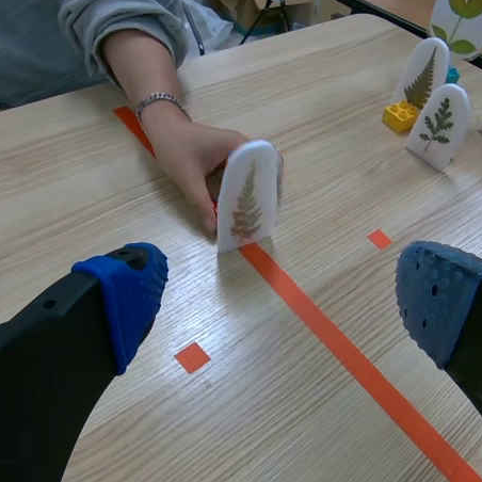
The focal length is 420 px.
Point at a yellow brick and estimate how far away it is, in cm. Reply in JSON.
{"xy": [400, 115], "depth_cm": 52.7}
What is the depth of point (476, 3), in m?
0.495
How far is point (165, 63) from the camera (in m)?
0.457
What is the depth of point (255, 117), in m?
0.532
